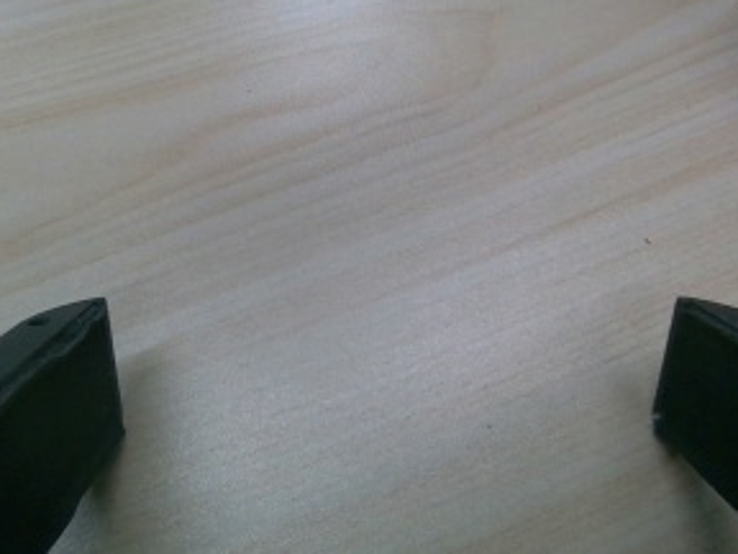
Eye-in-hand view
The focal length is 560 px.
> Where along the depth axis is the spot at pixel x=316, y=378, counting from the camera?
9.9cm
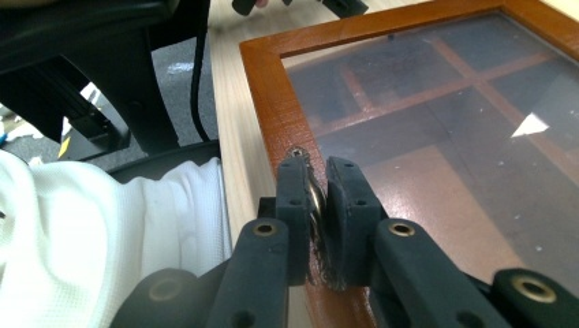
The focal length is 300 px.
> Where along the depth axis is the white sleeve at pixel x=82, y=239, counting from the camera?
24.8cm
